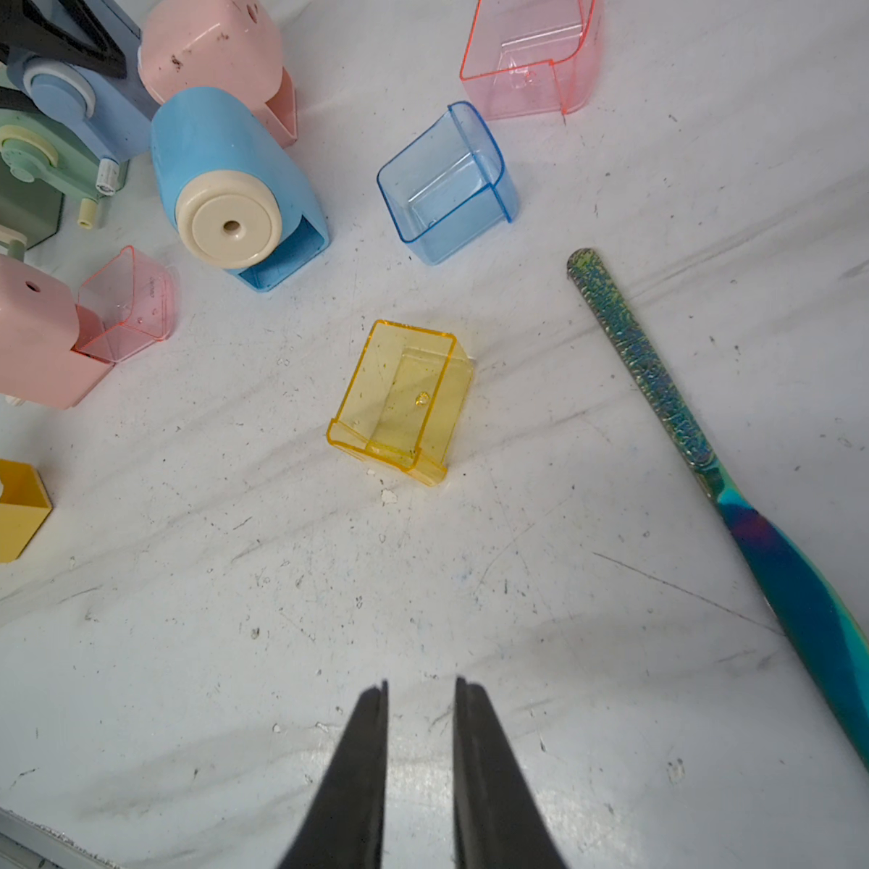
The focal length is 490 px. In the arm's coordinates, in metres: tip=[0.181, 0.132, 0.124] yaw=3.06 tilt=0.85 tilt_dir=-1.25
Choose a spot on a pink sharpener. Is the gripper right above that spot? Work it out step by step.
Pink sharpener: at (211, 43)
Going straight down, the gripper lands at: (538, 654)
Gap right in the image ~ -0.139 m
Gap up in the image ~ 0.281 m
Image right, in the arm's axes = (cos(yaw), sin(yaw)) = (cos(3.06), sin(3.06)) = (-0.997, 0.082)
Image up, in the arm's axes = (-sin(yaw), cos(yaw)) = (-0.082, -0.997)
Move = gap right * image right + gap up * image up = -0.139 * (-0.997, 0.082) + 0.281 * (-0.082, -0.997) = (0.116, -0.292) m
Target = tip + move = (0.181, 0.132) + (0.116, -0.292) = (0.297, -0.160) m
Length of the move = sqrt(0.116**2 + (-0.292)**2) = 0.314 m
Lined up (within 0.02 m)? 0.314 >= 0.02, so no
